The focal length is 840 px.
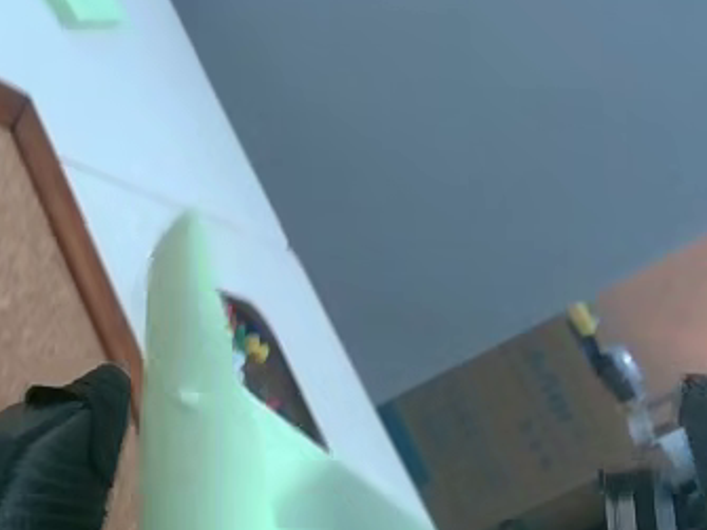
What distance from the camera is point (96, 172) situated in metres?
0.331

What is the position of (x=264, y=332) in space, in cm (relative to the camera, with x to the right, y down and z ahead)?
(-4.1, 3.2, 38.3)

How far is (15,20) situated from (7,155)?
0.117 meters

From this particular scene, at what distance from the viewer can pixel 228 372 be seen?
9.2cm

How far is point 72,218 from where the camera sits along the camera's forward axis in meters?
0.251

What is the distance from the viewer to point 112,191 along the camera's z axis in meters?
0.338

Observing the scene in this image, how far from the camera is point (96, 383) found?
0.095m

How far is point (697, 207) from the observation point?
2.412ft

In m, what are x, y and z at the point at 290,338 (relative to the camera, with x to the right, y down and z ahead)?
(-0.036, 0.042, 0.464)

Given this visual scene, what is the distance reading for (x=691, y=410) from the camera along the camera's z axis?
98mm

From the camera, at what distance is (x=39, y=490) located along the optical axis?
0.072 m

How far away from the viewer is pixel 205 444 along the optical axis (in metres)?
0.082

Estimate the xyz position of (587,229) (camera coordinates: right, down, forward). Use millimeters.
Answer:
(206, -30, 743)
